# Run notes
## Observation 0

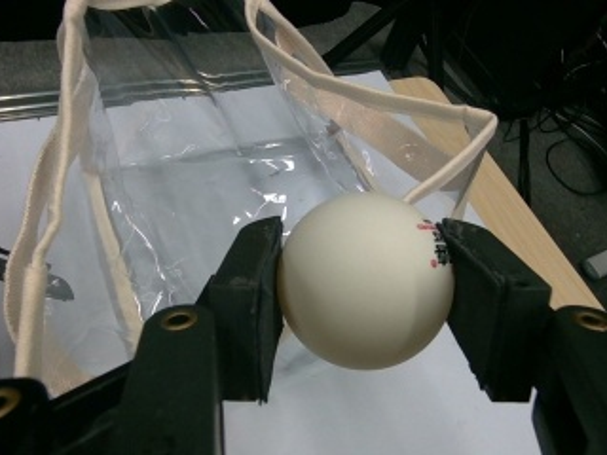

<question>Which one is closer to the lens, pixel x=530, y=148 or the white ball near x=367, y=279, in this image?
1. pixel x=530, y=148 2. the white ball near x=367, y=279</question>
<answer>2</answer>
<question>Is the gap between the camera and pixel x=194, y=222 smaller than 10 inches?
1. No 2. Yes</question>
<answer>1</answer>
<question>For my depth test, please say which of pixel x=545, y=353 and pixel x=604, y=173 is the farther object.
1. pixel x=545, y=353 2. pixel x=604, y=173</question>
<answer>2</answer>
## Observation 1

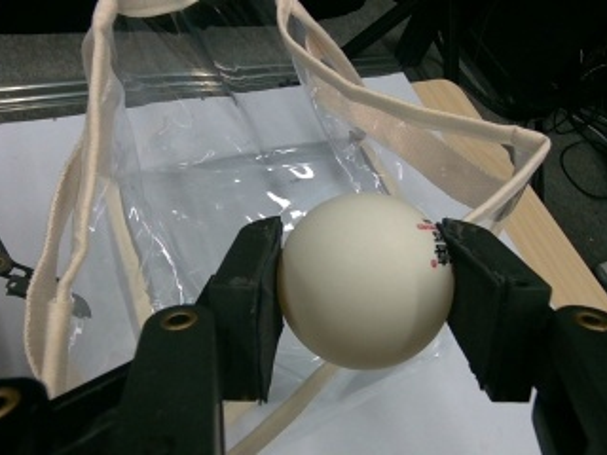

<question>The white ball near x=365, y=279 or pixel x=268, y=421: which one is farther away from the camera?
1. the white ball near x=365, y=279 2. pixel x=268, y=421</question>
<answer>2</answer>
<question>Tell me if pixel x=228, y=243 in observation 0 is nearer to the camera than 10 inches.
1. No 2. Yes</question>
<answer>1</answer>
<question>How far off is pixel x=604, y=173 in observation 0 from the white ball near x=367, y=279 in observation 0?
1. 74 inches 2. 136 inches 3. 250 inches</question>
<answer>1</answer>
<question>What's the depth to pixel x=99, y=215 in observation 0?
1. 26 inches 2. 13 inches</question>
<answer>2</answer>
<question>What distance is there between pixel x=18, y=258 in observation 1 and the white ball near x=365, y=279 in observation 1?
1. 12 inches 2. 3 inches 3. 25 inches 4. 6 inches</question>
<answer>1</answer>
